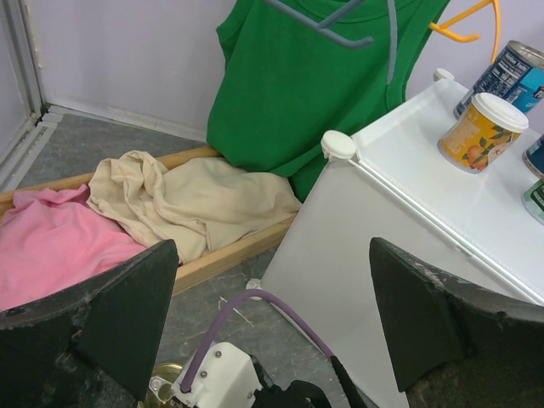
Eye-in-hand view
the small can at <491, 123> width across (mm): 62
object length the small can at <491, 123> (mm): 91
